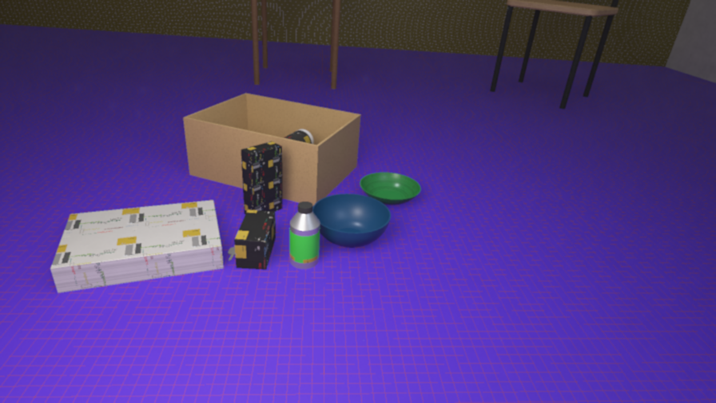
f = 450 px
<question>What is the distance between the camera and the bottle at pixel (304, 237)?</question>
<answer>roughly 35.5 inches</answer>
<question>What's the camera's distance to the box at pixel (137, 245)?</question>
<answer>roughly 34.4 inches</answer>
<question>Pixel (26, 120) farther than pixel (260, 223) by?</question>
<answer>roughly 24.3 inches</answer>
<question>Out of pixel (244, 283) and pixel (495, 109), which is closer in?</question>
<answer>pixel (244, 283)</answer>
<question>Which one is more distant from the lens: pixel (109, 129) or pixel (304, 229)?</question>
<answer>pixel (109, 129)</answer>
<question>If I'm looking through this camera, how far away is pixel (702, 204)?</question>
<answer>roughly 53.7 inches</answer>
<question>The bottle at pixel (304, 237) is how far from the box at pixel (137, 245)?</question>
<answer>roughly 12.8 inches</answer>
